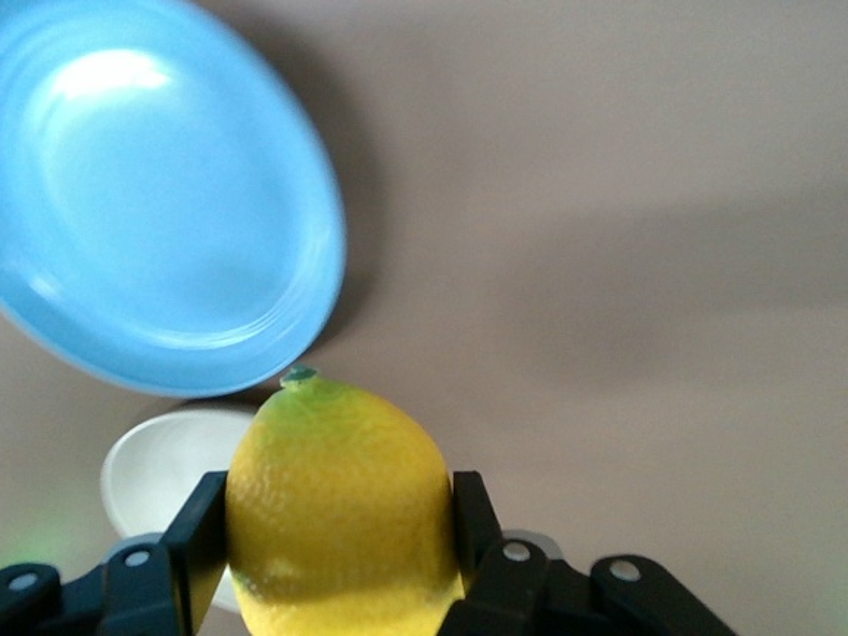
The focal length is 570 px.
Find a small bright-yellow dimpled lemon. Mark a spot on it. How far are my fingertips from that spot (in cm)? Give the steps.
Where the fingertips would meet: at (343, 492), depth ≈ 16.4 cm
Small bright-yellow dimpled lemon: at (339, 492), depth ≈ 12.2 cm
Ahead = object depth − fingertip depth = 12.2 − 16.4 = -4.2 cm
Right of the fingertips ≈ 0.2 cm
Down from the fingertips ≈ -1.5 cm
Distance = √(ahead² + right² + down²) = √((-4.2)² + 0.2² + (-1.5)²) = 4.5 cm
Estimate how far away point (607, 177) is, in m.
0.227
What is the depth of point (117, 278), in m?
0.282
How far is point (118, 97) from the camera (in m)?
0.236
